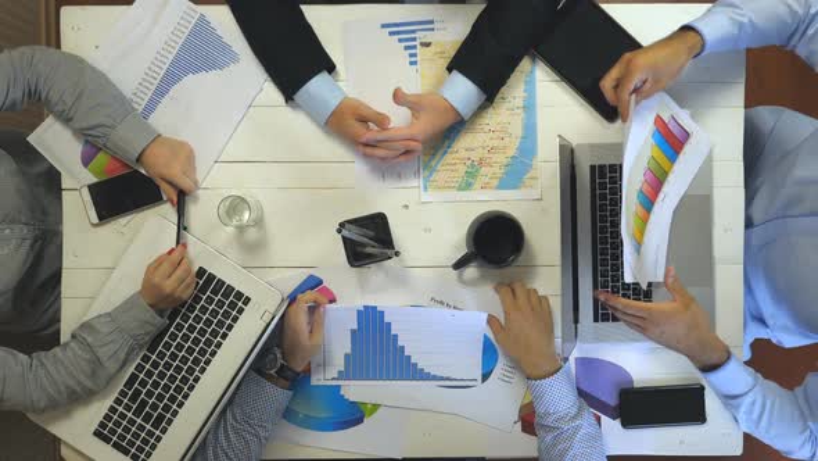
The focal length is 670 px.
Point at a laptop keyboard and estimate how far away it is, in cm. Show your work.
Pixel: (609, 240)
Edges: (602, 165), (617, 321)
Apparent size = sqrt((617 - 602)^2 + (321 - 165)^2) = 157 px
Physical size ≈ 26.8 cm
Distance = focal length * physical size / apparent size = 670 * 26.8 / 157 = 114.4 cm
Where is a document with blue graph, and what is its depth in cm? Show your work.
Pixel: (399, 346)
Edges: (322, 347), (481, 345)
Apparent size = sqrt((481 - 322)^2 + (347 - 345)^2) = 159 px
Physical size ≈ 27.4 cm
Distance = focal length * physical size / apparent size = 670 * 27.4 / 159 = 115.5 cm
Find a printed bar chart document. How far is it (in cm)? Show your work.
Pixel: (656, 182)
Edges: (639, 283), (670, 97)
Apparent size = sqrt((670 - 639)^2 + (283 - 97)^2) = 189 px
Physical size ≈ 28.1 cm
Distance = focal length * physical size / apparent size = 670 * 28.1 / 189 = 99.6 cm
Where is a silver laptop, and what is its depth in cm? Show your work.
Pixel: (606, 243)
Edges: (614, 143), (625, 340)
Apparent size = sqrt((625 - 614)^2 + (340 - 143)^2) = 197 px
Physical size ≈ 33.9 cm
Distance = focal length * physical size / apparent size = 670 * 33.9 / 197 = 115.3 cm
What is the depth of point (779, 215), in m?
1.17
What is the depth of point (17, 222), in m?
1.19
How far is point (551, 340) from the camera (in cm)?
113.0
